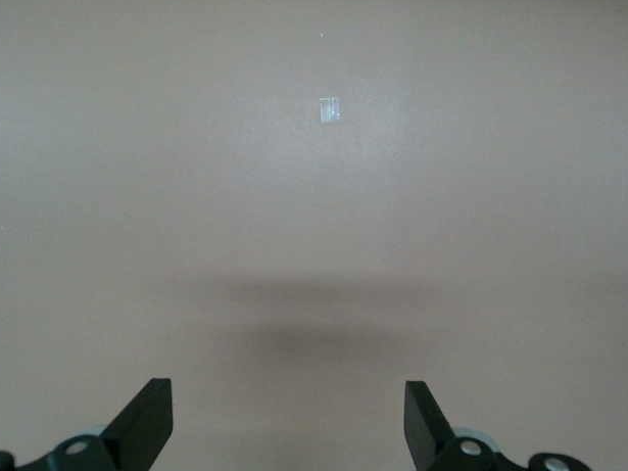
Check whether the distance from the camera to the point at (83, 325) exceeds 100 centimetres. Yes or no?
no
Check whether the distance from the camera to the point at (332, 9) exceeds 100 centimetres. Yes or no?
no
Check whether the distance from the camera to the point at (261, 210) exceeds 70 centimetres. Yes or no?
no
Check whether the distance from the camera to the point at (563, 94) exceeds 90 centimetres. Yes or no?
no
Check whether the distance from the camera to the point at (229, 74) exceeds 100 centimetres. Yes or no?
no
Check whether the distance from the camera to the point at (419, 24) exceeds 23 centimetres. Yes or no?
yes
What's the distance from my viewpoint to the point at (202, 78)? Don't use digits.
fifty centimetres
